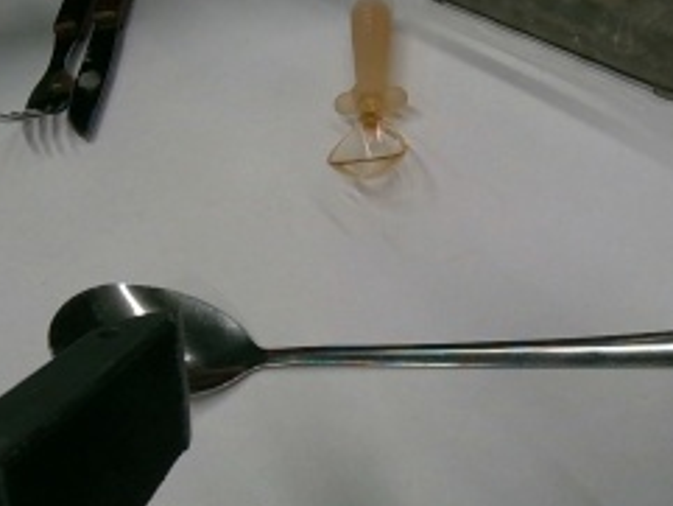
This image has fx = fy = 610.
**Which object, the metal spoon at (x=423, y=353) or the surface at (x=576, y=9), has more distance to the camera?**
the surface at (x=576, y=9)

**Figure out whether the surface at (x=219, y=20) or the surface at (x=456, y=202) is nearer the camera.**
the surface at (x=456, y=202)

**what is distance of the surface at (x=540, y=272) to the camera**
0.167 m

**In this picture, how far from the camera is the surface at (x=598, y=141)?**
0.200 m

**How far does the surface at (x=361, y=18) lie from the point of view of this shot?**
0.269 m

